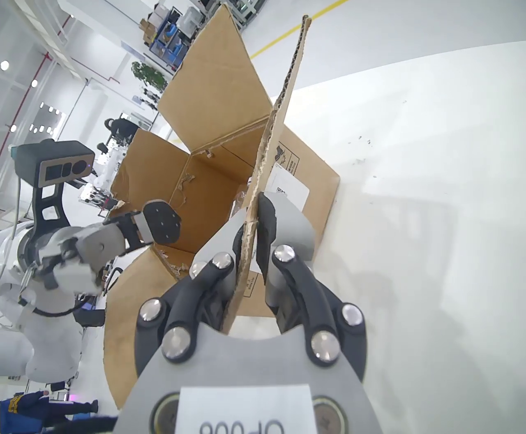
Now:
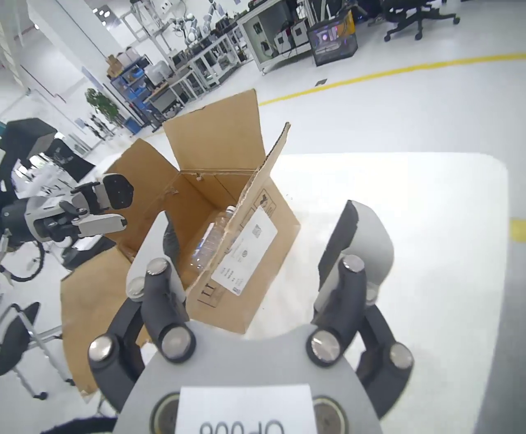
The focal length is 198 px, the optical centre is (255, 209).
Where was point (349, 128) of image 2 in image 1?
[437, 21]
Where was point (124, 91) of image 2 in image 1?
[164, 55]
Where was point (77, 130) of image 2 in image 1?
[136, 107]
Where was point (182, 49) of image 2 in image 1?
out of view
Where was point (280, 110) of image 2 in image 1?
[333, 22]
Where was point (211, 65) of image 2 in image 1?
out of view
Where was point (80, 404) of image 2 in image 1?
hidden
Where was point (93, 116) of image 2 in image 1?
[144, 89]
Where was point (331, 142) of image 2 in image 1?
[412, 48]
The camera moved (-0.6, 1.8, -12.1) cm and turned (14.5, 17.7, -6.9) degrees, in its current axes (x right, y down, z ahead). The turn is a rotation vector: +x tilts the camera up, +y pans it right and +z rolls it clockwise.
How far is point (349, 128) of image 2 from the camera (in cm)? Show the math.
In image 1: (437, 21)
Lens distortion: too large to triangulate
Estimated depth ≈ 147.4 cm
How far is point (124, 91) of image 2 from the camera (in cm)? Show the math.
In image 1: (164, 55)
Lens distortion: too large to triangulate
Estimated depth ≈ 538.2 cm
